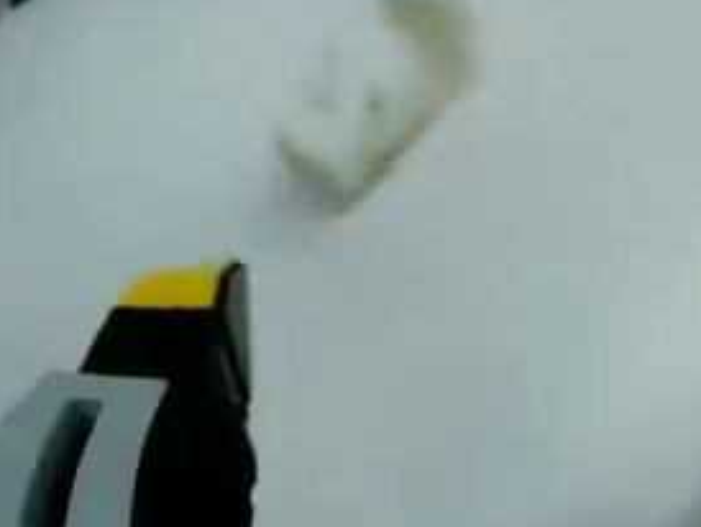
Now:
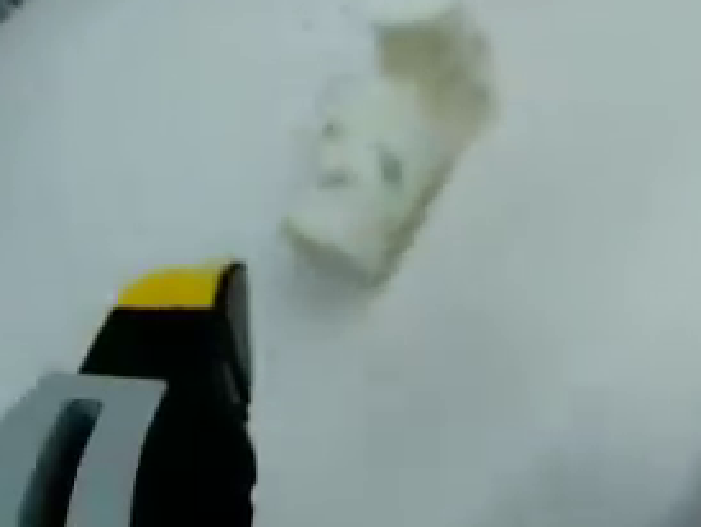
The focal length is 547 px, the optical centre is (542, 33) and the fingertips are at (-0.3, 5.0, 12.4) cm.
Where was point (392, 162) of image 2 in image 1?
[379, 97]
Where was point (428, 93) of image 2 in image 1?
[423, 51]
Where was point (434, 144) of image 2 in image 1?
[421, 94]
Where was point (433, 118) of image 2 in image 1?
[425, 73]
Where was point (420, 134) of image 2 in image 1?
[411, 83]
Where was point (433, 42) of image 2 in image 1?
[432, 10]
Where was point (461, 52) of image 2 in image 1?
[455, 24]
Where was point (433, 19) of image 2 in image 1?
out of view
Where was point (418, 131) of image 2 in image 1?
[409, 80]
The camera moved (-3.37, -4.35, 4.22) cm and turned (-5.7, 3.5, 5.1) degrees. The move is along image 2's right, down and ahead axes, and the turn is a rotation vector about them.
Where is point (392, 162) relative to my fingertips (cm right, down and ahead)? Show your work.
Match in image 1: (379, 97)
Lens distortion: small
With the camera's turn undone = (379, 97) rotated by (5.7, -3.5, -5.1) degrees = (347, 59)
Shift in y = 59 - 162 = -103 px
Pixels from centre = 59 - 33 = 26 px
Depth = (focal length × move down - pixels from centre × move ahead) / shift = (547 × (-4.35) - 26 × 4.22) / (-103) = (-2379.45 - 109.72) / (-103) = -2489.17 / (-103) = 24.2 cm
Right of the camera ≈ -6.9 cm
Down from the camera ≈ 6.0 cm
From the fingertips = (right, down, depth) - fingertips = (-6.9, 6.0, 24.2) - (-0.3, 5.0, 12.4) = (-6.6, 1.0, 11.8) cm
Is that point where the fingertips would close? no
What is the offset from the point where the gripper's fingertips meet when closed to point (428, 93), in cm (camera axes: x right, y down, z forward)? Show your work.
Match in image 1: (423, 51)
Lens distortion: small
With the camera's turn undone = (423, 51) rotated by (5.7, -3.5, -5.1) degrees = (387, 9)
Shift in y = 9 - 93 = -84 px
Pixels from centre = 9 - 33 = -24 px
Depth = (focal length × move down - pixels from centre × move ahead) / shift = (547 × (-4.35) - (-24) × 4.22) / (-84) = (-2379.45 - (-101.28)) / (-84) = -2278.17 / (-84) = 27.1 cm
Right of the camera = (x - centre x) × depth / focal length = (428 - 542) × 27.1 / 547 = -5.6 cm
Down from the camera = (y - centre y) × depth / focal length = (93 - 33) × 27.1 / 547 = 3.0 cm
From the fingertips = (right, down, depth) - fingertips = (-5.6, 3.0, 27.1) - (-0.3, 5.0, 12.4) = (-5.3, -2.0, 14.7) cm
Is that point where the fingertips would close? no
